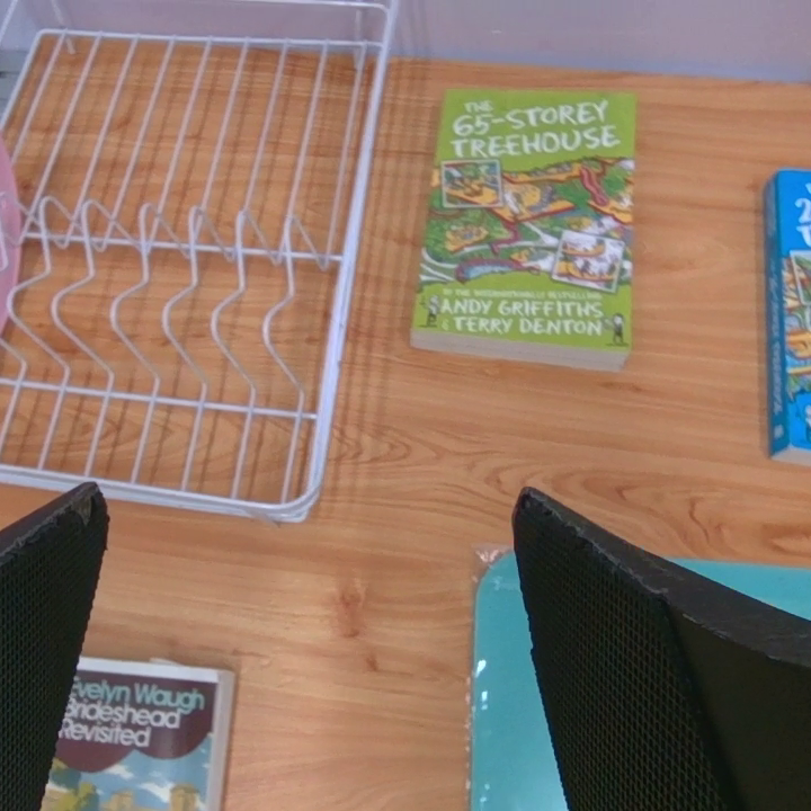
Should someone behind the camera, looking the same way, grab the rack at pixel (189, 136) with their left or right hand if they want to reach across their body? Answer: Right
Would cropping away the left half of this picture keep the part of the rack at pixel (189, 136) in view? Answer: No
